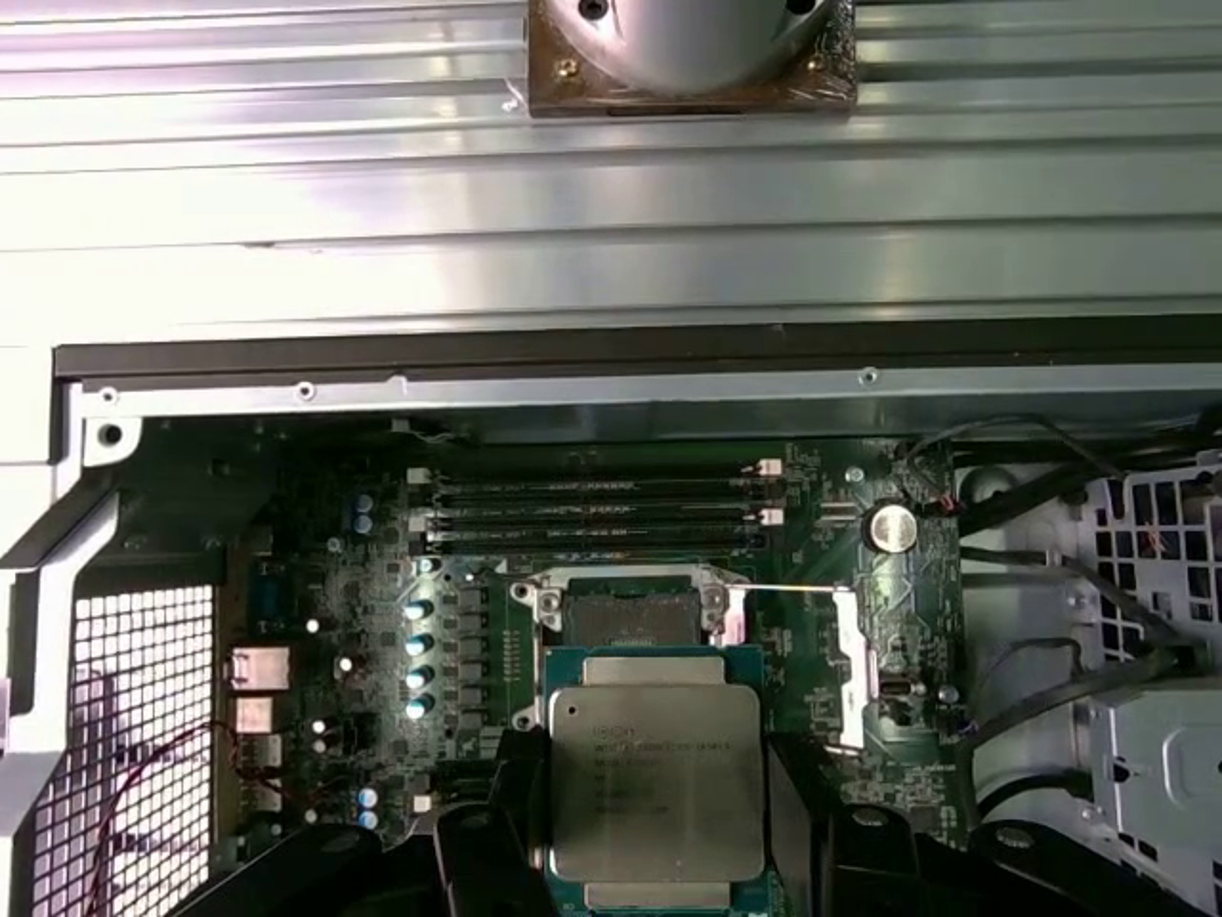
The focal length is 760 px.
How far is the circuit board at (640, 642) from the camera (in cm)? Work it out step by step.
Physical span: about 28.6 cm
Opposite edges: (289, 642), (963, 642)
Span in pixels = 963 - 289 = 674 px
Depth = focal length * physical span / span in pixels = 760 * 28.6 / 674 = 32.2 cm
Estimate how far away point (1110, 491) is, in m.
0.318
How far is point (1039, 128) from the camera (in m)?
0.358
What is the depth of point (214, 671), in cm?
29.1
